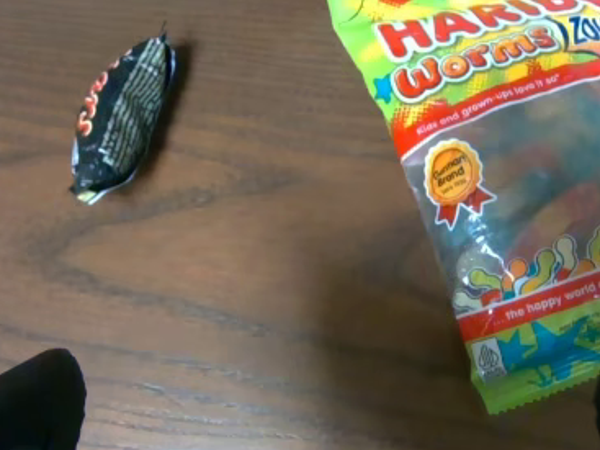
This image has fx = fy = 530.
From where the picture was taken, the surface at (x=164, y=27) is about 0.260 m away.
The image puts the surface at (x=149, y=180) at a depth of 0.233 m.
The z-distance from the camera to the surface at (x=33, y=262) is 0.226 m.
